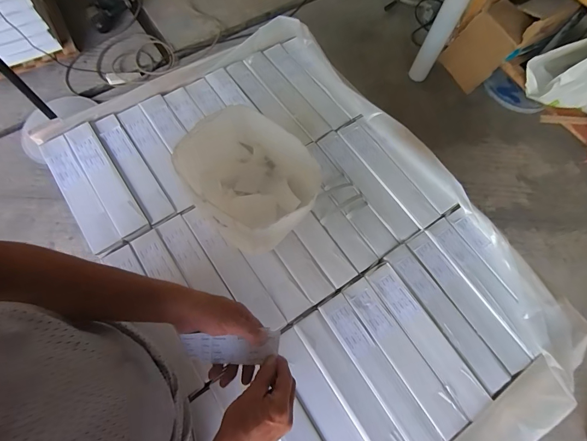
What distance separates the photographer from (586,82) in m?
1.482

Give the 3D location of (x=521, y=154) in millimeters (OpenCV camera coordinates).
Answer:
(1252, -365, 1780)

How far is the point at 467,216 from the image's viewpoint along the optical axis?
0.730 metres

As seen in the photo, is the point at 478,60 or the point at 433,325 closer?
the point at 433,325

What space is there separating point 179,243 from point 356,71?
1828 millimetres

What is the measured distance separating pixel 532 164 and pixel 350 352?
5.751ft

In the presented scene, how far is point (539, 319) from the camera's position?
0.627m

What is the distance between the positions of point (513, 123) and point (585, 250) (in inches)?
30.40

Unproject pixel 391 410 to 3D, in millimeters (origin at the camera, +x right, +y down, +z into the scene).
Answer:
(173, 337, 574)

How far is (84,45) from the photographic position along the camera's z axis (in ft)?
6.924

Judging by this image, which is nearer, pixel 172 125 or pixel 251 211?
pixel 251 211

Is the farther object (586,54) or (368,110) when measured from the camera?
(586,54)

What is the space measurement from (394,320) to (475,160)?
1.459 meters

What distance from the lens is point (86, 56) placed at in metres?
2.041

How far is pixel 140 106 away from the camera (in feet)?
2.667

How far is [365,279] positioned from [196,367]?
1.193ft

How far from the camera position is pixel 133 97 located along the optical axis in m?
0.828

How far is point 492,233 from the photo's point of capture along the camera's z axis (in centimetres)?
70.9

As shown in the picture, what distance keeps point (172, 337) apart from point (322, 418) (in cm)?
30.3

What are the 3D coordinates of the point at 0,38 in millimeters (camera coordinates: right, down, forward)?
(-1436, -890, 1584)

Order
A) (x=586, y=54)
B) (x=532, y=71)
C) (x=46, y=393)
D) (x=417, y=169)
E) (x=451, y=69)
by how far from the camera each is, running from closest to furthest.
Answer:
(x=46, y=393) < (x=417, y=169) < (x=586, y=54) < (x=532, y=71) < (x=451, y=69)

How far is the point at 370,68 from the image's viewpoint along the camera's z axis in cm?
205.4

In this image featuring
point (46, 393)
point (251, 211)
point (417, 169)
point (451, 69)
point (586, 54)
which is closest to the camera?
point (46, 393)
